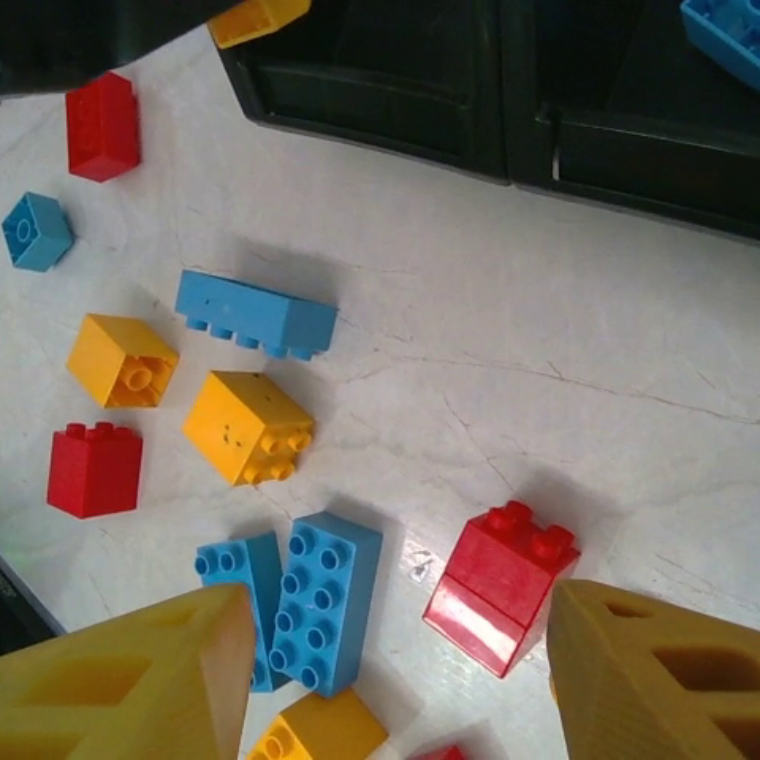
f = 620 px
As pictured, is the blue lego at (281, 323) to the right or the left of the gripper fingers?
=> left
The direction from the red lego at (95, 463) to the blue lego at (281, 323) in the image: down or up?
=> up
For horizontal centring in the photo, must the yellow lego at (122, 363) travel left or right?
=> right
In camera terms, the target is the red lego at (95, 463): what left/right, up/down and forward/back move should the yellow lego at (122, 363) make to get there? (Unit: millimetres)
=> left 21 mm / down 49 mm / forward 17 mm
